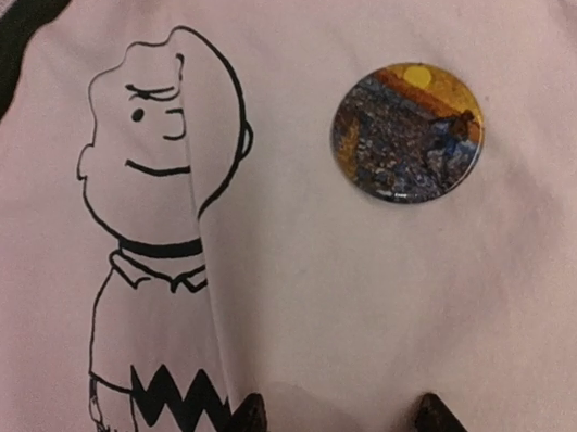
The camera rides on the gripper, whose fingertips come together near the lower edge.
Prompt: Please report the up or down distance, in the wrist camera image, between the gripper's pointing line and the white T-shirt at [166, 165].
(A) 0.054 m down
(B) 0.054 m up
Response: (B) 0.054 m up

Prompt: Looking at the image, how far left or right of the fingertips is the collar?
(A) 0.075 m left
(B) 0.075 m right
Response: (A) 0.075 m left

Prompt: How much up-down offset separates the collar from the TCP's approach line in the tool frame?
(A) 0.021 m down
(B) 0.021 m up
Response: (B) 0.021 m up

